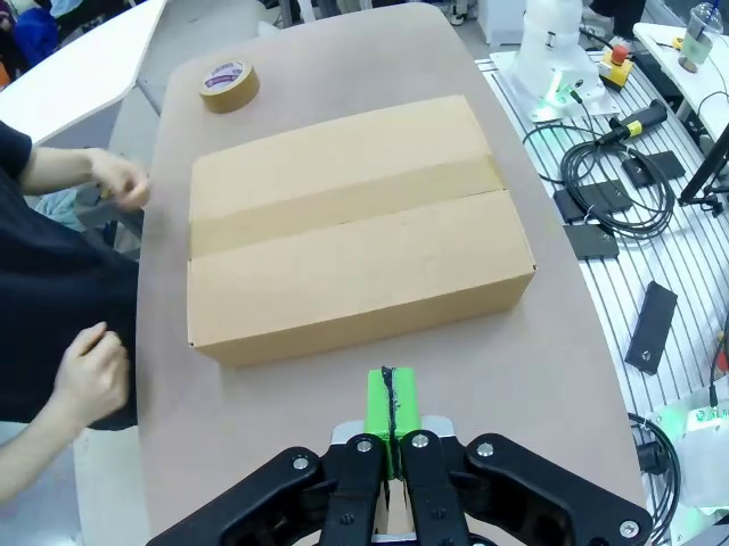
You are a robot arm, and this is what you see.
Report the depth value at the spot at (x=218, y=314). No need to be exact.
Its depth is about 0.39 m.

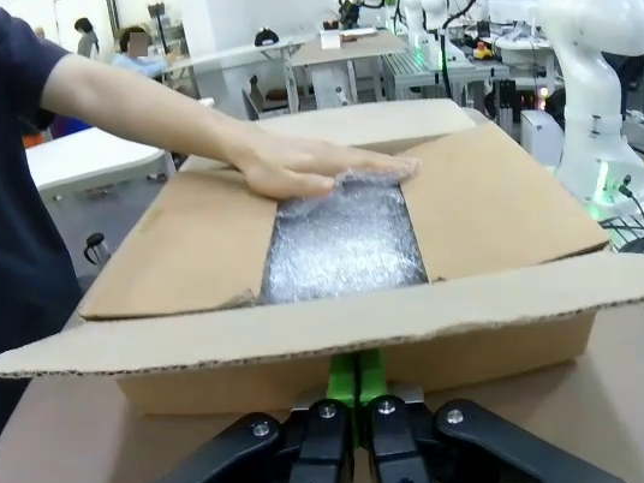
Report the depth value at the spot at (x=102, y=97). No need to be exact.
Its depth is about 0.42 m.

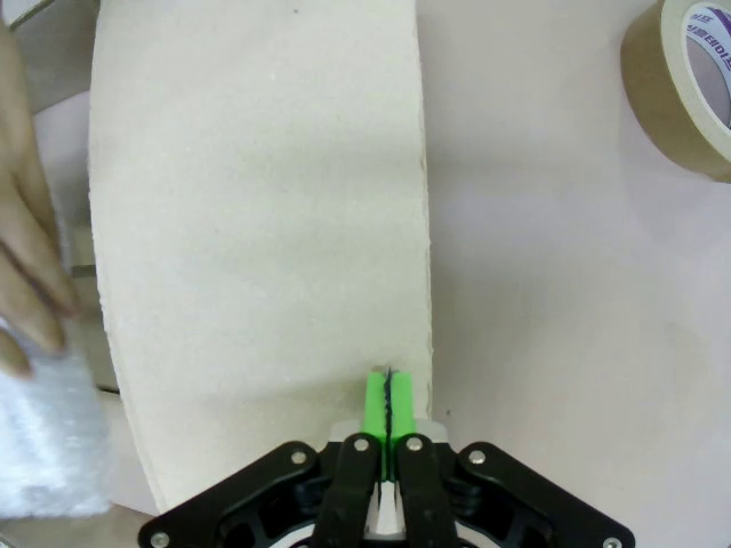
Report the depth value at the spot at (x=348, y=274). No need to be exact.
Its depth is about 0.13 m.

